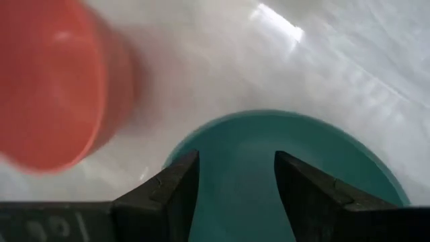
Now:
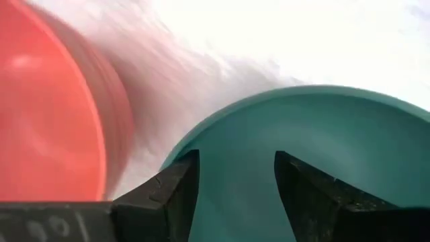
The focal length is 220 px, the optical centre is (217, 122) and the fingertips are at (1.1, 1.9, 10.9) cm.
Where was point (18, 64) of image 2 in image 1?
[59, 39]
